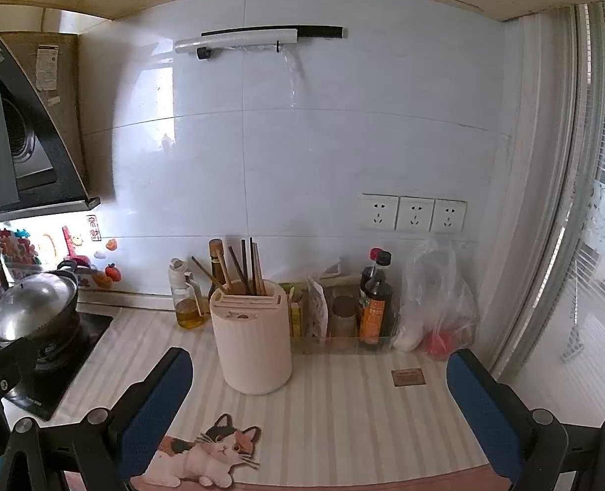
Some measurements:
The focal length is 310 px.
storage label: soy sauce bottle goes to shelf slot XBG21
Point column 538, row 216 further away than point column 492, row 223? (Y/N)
N

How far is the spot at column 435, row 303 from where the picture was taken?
About 0.622 m

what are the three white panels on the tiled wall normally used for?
they're power outlets for plugging in electrical appliances.

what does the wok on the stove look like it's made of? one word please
metal

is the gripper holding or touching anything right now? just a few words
no, nothing

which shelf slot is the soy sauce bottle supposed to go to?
it should go to shelf slot XBG21.

